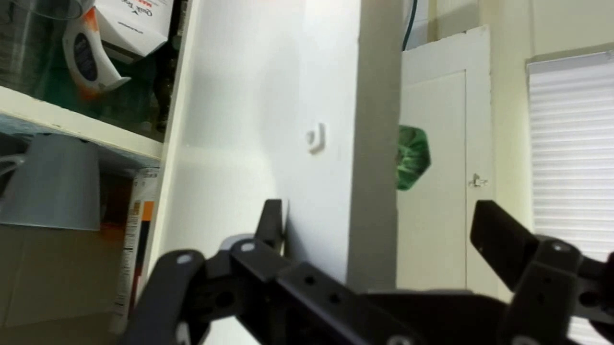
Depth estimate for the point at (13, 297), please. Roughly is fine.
56 centimeters.
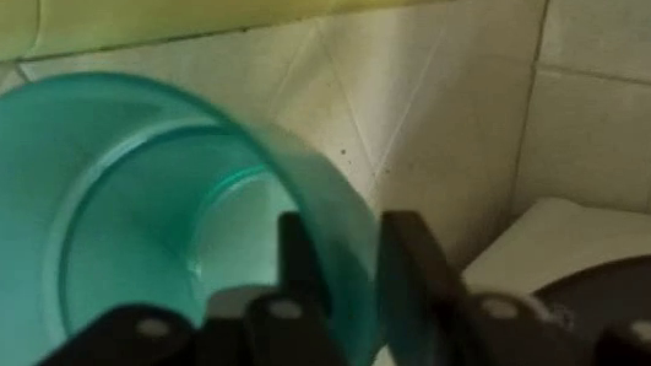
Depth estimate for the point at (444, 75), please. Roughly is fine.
47 centimeters.
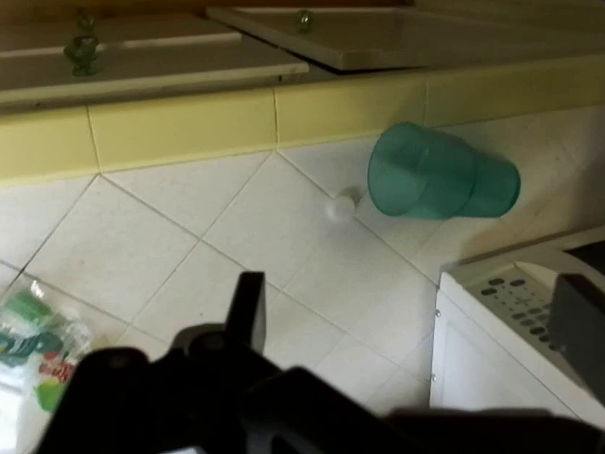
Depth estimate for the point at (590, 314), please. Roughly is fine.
14 centimeters.
